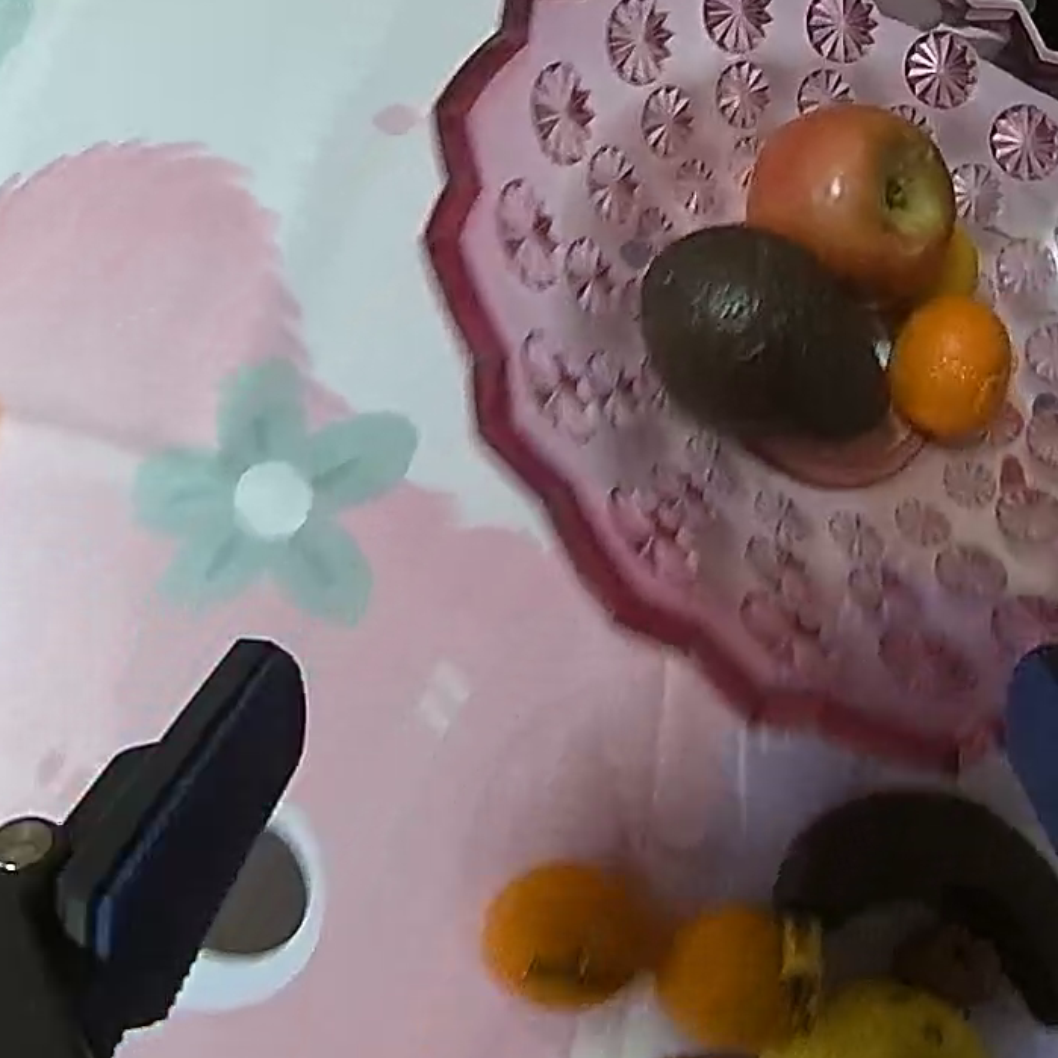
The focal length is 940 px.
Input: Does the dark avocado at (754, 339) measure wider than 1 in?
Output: yes
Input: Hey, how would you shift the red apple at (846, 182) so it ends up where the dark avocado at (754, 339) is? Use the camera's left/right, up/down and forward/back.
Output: 1.2 in left, then 1.9 in down, then 0.9 in back
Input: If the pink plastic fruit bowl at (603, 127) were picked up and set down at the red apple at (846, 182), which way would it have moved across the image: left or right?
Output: right
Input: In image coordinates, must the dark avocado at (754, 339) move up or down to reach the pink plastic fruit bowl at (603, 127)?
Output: up
